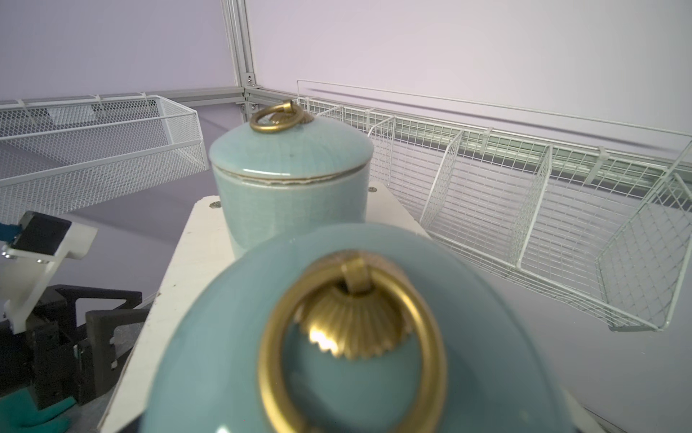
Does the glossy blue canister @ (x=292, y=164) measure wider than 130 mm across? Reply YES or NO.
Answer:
NO
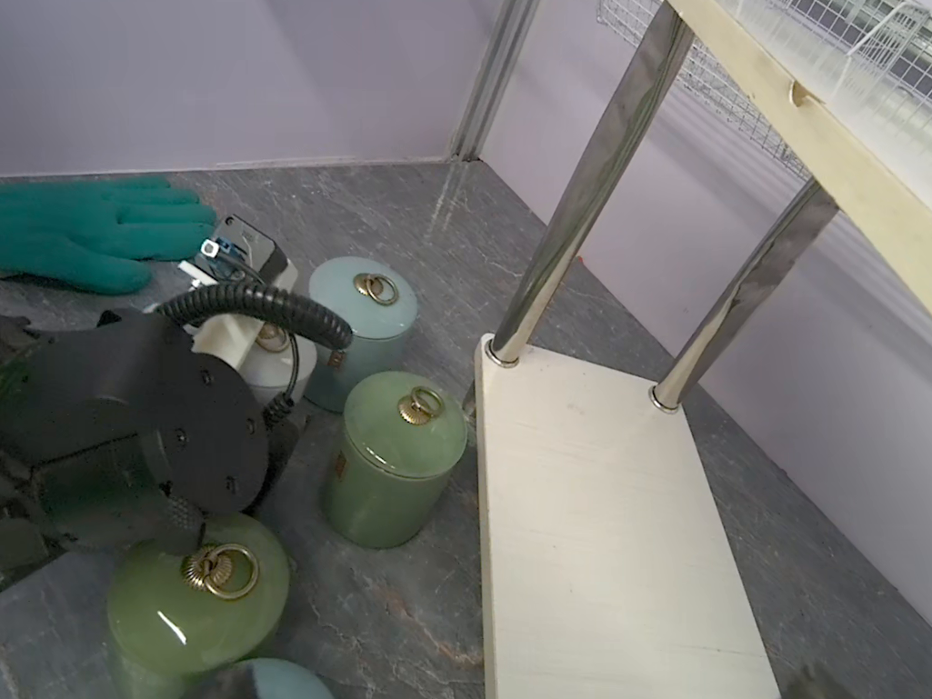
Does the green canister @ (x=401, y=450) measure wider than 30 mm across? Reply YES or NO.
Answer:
YES
